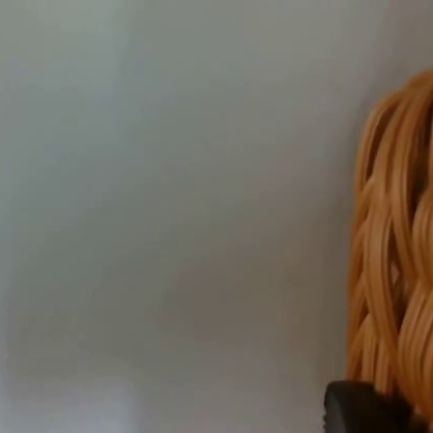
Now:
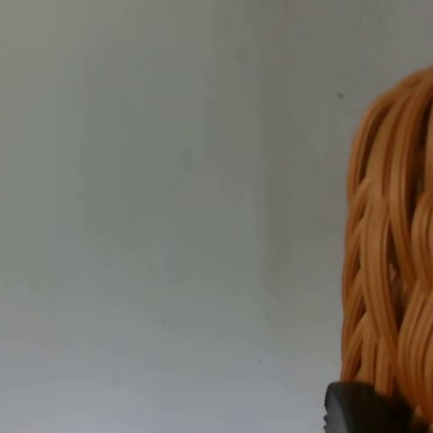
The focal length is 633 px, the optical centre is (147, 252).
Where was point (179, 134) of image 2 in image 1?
[309, 160]
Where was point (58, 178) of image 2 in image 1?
[76, 239]
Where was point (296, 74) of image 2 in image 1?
out of view
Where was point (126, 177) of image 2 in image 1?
[204, 239]
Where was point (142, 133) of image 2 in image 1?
[241, 157]
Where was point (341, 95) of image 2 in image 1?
out of view
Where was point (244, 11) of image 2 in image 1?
out of view
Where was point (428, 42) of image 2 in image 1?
out of view
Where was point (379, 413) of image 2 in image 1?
on the gripper
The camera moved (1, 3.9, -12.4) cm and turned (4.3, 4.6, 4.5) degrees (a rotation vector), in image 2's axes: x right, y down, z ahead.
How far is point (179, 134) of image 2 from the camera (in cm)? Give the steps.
In image 1: (309, 160)
Lens distortion: small
Without the rotation = (309, 160) rotated by (-4.3, -4.6, -4.5) degrees = (249, 199)
Parallax in x = 249 − 179 = 70 px
Pixels from centre = 249 − 147 = 102 px
Depth = (focal length × move right − pixels from centre × move ahead) ÷ parallax = (633 × 1 − 102 × (-12.4)) ÷ 70 = (633 − (-1264.8)) ÷ 70 = 1897.8 ÷ 70 = 27.1 cm
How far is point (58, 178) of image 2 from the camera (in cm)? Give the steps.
In image 1: (76, 239)
Lens distortion: small
Without the rotation = (76, 239) rotated by (-4.3, -4.6, -4.5) degrees = (25, 294)
Parallax in y = 294 − 178 = 116 px
Pixels from centre = 294 − 252 = 42 px
Depth = (focal length × move down − pixels from centre × move ahead) ÷ parallax = (633 × 3.9 − 42 × (-12.4)) ÷ 116 = (2468.7 − (-520.8)) ÷ 116 = 2989.5 ÷ 116 = 25.8 cm
